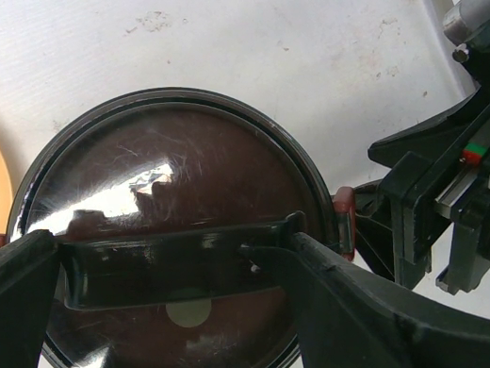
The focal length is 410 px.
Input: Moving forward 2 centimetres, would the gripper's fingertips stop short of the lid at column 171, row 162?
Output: yes
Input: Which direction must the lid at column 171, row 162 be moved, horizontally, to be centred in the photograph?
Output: right
